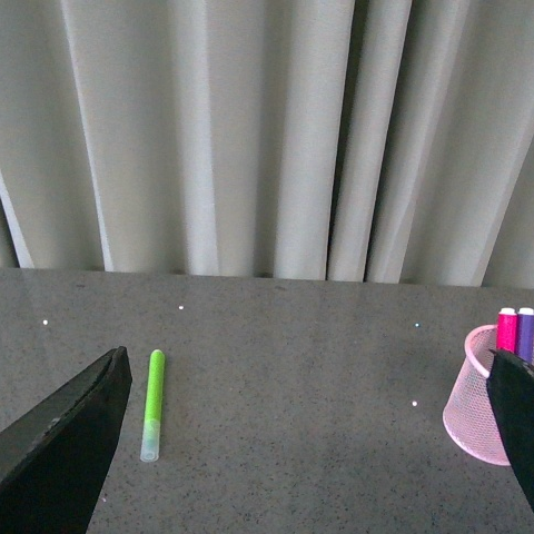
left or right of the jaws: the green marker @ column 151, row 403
left

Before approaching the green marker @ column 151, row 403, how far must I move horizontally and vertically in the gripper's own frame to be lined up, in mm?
left by 119 millimetres / down by 257 millimetres

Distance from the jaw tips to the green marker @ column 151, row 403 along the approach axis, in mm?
235 millimetres

